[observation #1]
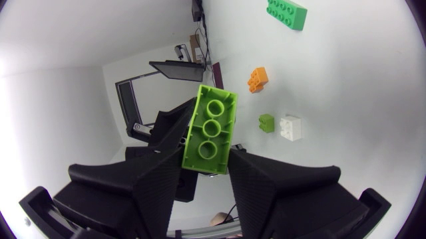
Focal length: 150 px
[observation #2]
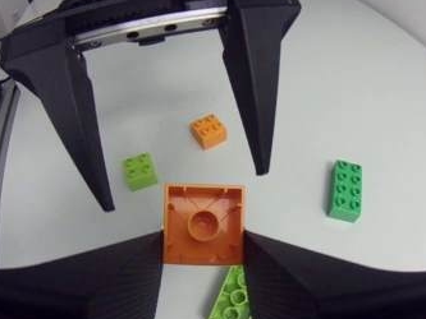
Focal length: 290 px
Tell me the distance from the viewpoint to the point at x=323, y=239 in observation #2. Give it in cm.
around 26.4 centimeters
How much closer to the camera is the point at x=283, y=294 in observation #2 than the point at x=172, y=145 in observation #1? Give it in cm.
9.0 centimeters
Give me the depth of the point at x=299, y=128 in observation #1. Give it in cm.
around 19.5 centimeters
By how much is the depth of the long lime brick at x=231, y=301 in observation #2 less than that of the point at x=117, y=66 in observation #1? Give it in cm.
227.7 centimeters
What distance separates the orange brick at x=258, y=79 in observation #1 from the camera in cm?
around 28.1 centimeters
